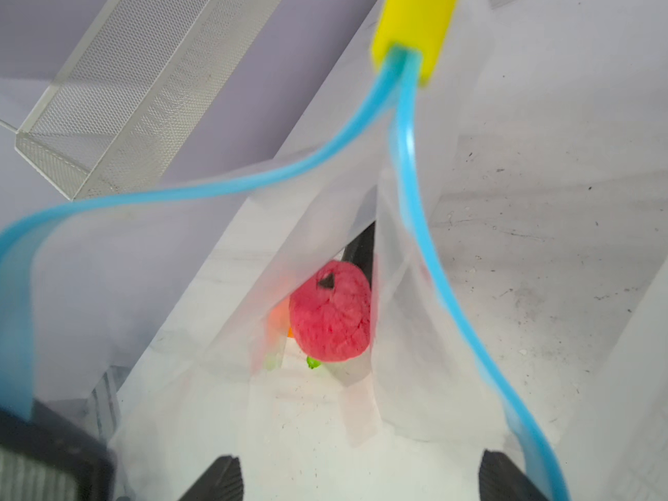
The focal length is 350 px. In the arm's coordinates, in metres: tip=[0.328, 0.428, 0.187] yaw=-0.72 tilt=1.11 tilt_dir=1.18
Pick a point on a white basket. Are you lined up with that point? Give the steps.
White basket: at (129, 145)
Where the gripper would land if lowered vertically: (501, 483)
Gap right in the picture ~ -0.231 m
Gap up in the picture ~ 0.253 m
Picture right, in the arm's axes = (cos(yaw), sin(yaw)) = (cos(-0.72), sin(-0.72)) = (0.752, -0.659)
Picture up, in the arm's axes = (-sin(yaw), cos(yaw)) = (0.659, 0.752)
Move = gap right * picture right + gap up * picture up = -0.231 * (0.752, -0.659) + 0.253 * (0.659, 0.752) = (-0.007, 0.342) m
New position = tip + move = (0.328, 0.428) + (-0.007, 0.342) = (0.321, 0.770) m
Distance to move = sqrt((-0.007)**2 + 0.342**2) = 0.342 m
Lined up (within 0.02 m)? 0.342 >= 0.02, so no
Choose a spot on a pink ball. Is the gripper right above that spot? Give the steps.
Pink ball: at (329, 302)
Where the gripper would land if lowered vertically: (501, 483)
Gap right in the picture ~ -0.079 m
Gap up in the picture ~ 0.106 m
Picture right, in the arm's axes = (cos(yaw), sin(yaw)) = (cos(-0.72), sin(-0.72)) = (0.752, -0.659)
Picture up, in the arm's axes = (-sin(yaw), cos(yaw)) = (0.659, 0.752)
Move = gap right * picture right + gap up * picture up = -0.079 * (0.752, -0.659) + 0.106 * (0.659, 0.752) = (0.010, 0.132) m
New position = tip + move = (0.328, 0.428) + (0.010, 0.132) = (0.338, 0.560) m
Distance to move = sqrt(0.010**2 + 0.132**2) = 0.132 m
Lined up (within 0.02 m)? 0.132 >= 0.02, so no
